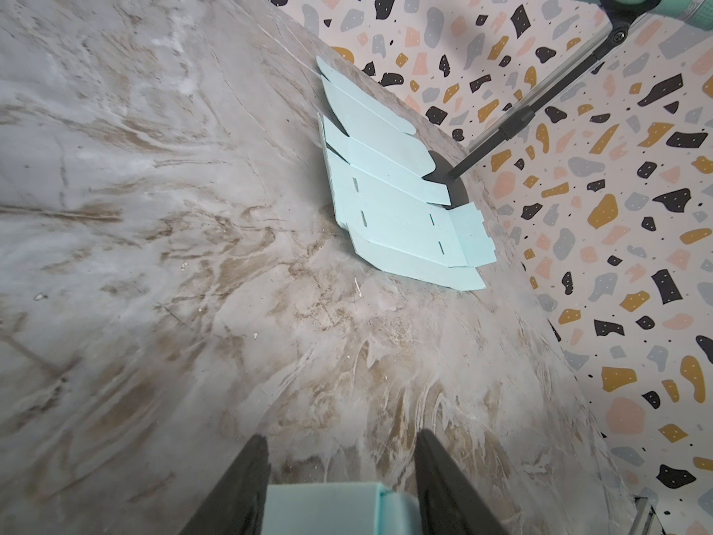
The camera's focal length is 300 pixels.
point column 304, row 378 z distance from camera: 8 inches
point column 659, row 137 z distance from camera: 23 inches
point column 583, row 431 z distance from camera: 18 inches
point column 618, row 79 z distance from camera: 25 inches
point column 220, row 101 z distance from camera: 10 inches
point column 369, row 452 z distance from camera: 8 inches
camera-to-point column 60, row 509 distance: 4 inches
